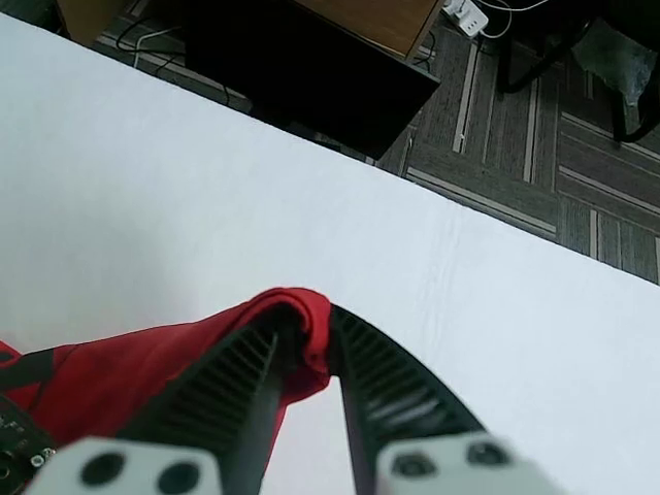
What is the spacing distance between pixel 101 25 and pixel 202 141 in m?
0.991

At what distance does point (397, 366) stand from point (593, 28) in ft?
5.487

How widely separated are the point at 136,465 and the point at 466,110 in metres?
1.357

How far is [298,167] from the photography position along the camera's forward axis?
13.43 inches

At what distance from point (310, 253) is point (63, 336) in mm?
152

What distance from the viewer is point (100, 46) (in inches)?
42.30

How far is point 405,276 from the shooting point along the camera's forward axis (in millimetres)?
328

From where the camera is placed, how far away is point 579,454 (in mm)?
310

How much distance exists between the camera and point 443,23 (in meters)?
1.423

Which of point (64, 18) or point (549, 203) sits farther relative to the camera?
point (549, 203)

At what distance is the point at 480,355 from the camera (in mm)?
319

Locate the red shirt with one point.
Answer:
(123, 381)

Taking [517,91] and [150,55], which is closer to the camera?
[150,55]

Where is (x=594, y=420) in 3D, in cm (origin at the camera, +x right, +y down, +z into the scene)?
(17.6, 11.9, 32.3)

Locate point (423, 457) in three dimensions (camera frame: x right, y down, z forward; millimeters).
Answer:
(14, 35, 78)

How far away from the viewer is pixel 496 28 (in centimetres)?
146.7

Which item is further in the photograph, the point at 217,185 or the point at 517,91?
the point at 517,91

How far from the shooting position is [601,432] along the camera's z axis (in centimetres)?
32.0
